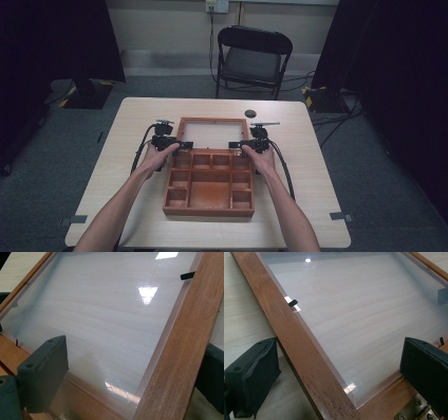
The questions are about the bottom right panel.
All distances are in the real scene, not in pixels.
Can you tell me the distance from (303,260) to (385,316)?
119 mm

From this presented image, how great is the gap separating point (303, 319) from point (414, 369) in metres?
0.097

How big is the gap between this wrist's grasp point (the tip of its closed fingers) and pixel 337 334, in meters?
0.037

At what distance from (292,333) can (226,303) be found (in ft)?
0.251

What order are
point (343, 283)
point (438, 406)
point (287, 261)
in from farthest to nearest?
1. point (343, 283)
2. point (287, 261)
3. point (438, 406)

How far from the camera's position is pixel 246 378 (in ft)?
0.187

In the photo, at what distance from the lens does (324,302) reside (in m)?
0.161

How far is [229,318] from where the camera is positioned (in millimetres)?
114

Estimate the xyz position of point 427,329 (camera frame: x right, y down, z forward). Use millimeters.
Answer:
(123, -9, 213)

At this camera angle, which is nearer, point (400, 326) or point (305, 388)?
point (305, 388)

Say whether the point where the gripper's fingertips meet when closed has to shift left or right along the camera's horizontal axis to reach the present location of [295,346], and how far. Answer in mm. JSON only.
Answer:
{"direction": "left", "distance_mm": 24}

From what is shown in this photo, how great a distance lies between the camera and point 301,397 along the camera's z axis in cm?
11.1

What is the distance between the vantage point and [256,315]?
0.409ft

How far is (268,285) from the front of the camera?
10.2 centimetres

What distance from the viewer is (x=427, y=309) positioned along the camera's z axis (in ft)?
0.771

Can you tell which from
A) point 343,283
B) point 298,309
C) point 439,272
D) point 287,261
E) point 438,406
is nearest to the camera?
point 438,406

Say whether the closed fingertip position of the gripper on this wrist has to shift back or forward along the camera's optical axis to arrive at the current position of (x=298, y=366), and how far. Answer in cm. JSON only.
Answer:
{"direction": "back", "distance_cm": 3.5}

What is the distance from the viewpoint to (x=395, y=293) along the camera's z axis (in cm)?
22.3

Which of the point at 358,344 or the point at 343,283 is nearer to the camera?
the point at 358,344

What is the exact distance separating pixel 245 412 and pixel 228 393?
0.011 m

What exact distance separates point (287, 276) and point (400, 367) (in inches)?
5.38

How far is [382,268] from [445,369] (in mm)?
207

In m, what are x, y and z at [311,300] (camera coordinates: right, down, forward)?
(-0.025, -0.036, 0.155)

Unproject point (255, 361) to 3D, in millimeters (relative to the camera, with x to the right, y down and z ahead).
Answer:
(-37, 12, 66)

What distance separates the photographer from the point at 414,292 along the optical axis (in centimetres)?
24.5

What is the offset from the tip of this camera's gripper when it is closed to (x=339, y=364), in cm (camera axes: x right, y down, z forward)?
(0.2, 1.8, 2.2)
